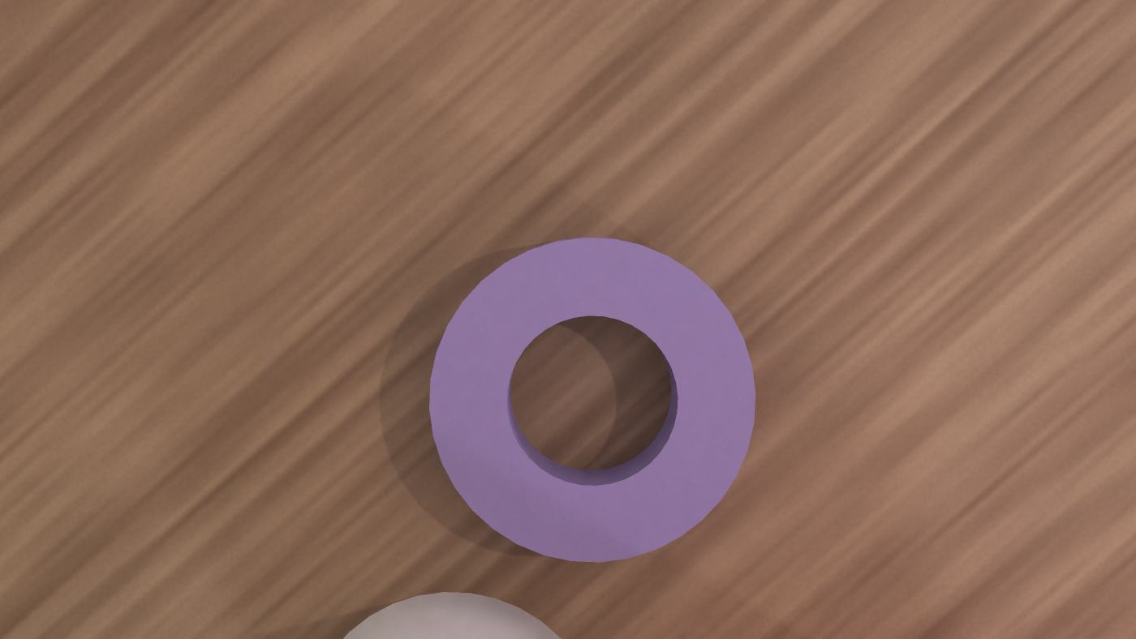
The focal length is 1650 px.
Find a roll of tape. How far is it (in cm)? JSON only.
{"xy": [627, 491], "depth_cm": 31.0}
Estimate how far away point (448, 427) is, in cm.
30.9
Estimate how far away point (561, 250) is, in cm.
30.7
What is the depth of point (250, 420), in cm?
32.8
